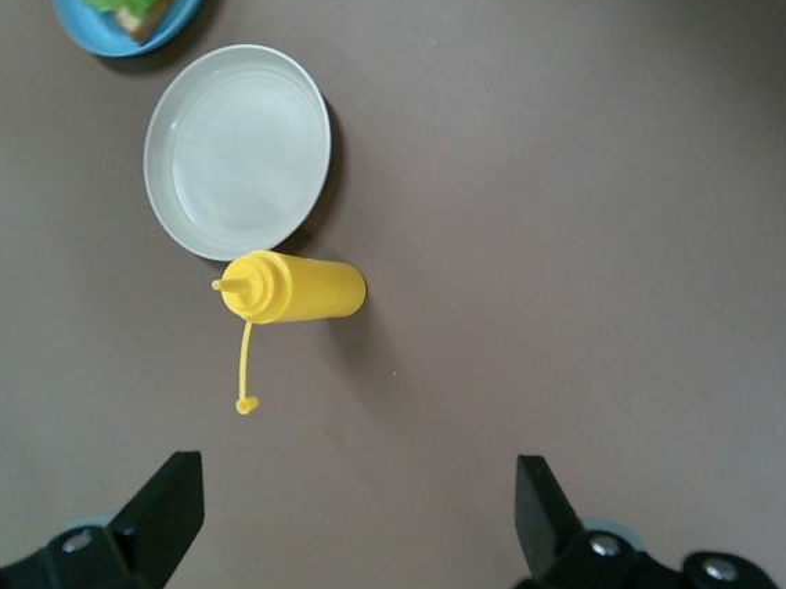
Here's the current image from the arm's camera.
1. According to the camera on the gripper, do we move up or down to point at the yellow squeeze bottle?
up
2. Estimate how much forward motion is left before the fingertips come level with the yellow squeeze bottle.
approx. 0.170 meters
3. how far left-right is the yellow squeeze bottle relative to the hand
left: 0.068 meters
